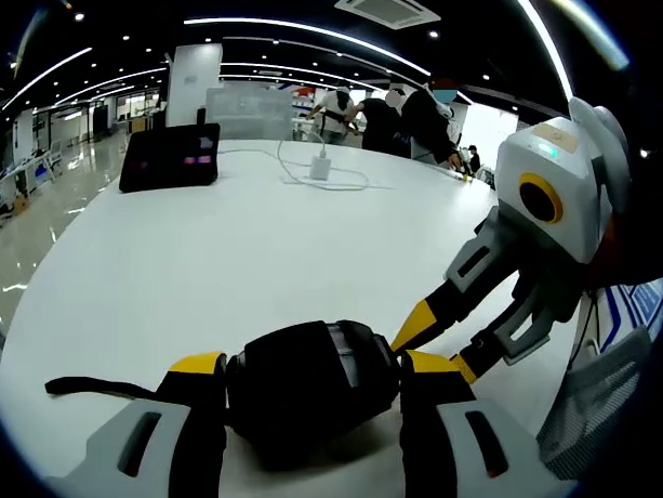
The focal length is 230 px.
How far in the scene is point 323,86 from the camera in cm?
505.1

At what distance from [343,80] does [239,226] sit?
6561 mm

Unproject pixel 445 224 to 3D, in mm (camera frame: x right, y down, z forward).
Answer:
(259, -55, 476)

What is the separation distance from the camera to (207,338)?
16.0 cm

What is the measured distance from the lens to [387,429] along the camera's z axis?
12.7 cm

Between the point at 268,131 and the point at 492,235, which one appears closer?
the point at 492,235

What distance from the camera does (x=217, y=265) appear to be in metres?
0.234

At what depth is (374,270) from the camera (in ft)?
0.930

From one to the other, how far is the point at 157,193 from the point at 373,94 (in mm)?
6707

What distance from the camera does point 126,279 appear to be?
0.176 meters

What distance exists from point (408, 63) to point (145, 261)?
5466mm

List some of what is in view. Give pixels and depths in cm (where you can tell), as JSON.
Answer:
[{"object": "tape measure", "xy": [310, 391], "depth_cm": 6.7}, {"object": "black strap", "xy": [88, 385]}]

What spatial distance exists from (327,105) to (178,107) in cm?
327.3

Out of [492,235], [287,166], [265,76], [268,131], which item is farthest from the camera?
[265,76]

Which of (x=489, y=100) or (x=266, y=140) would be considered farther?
(x=489, y=100)

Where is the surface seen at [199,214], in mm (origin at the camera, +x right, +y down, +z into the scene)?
(-205, -53, 313)

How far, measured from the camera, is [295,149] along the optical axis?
84.3 centimetres

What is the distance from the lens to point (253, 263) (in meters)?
0.250
